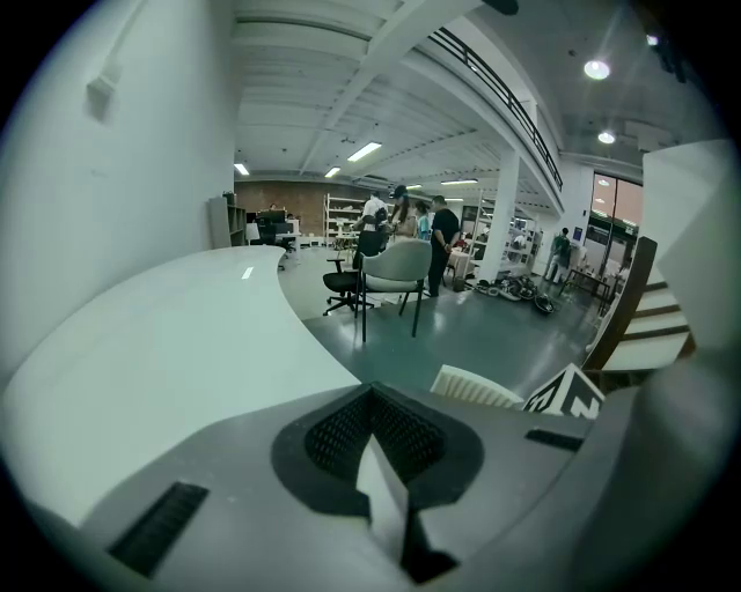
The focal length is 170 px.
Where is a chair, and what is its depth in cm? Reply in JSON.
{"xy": [394, 272], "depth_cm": 107.0}
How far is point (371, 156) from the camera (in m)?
3.85
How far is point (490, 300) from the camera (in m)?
2.38
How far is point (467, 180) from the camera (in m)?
3.85
